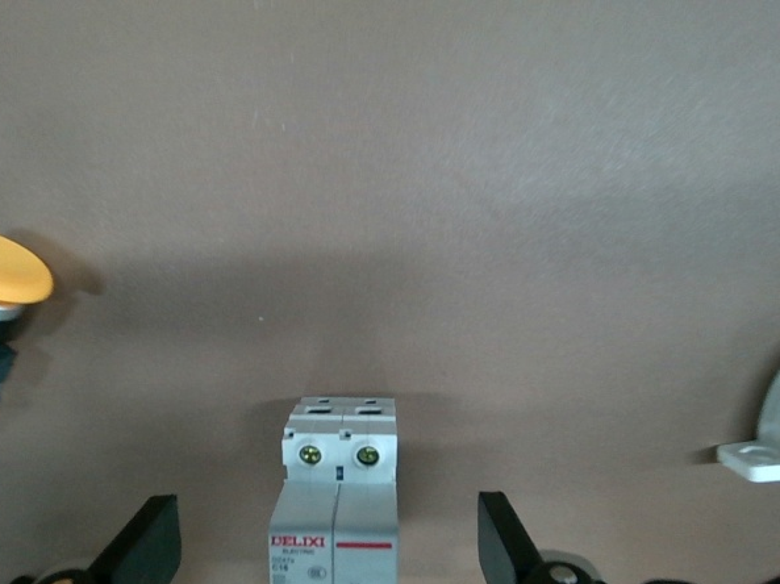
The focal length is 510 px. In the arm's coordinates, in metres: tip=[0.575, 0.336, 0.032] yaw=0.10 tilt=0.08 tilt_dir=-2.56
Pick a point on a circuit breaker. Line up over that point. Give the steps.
Circuit breaker: pixel (340, 520)
Going straight down, the gripper lands at: (328, 503)
Offset right in the image ≈ 0.007 m
Offset up in the image ≈ 0.005 m, ignoring height (the point only appears below the landing spot because of the viewpoint)
Image right, in the arm's axes = (cos(yaw), sin(yaw)) = (cos(0.10), sin(0.10)) = (0.995, 0.100)
Image up, in the arm's axes = (-sin(yaw), cos(yaw)) = (-0.100, 0.995)
Move = offset right * image right + offset up * image up = 0.007 * (0.995, 0.100) + 0.005 * (-0.100, 0.995) = (0.006, 0.006) m
Goal = tip + move = (0.575, 0.336) + (0.006, 0.006) = (0.581, 0.342) m
Distance to move = sqrt(0.006^2 + 0.006^2) = 0.008 m
Lined up before moving (within 0.02 m)? 0.008 < 0.02, so yes
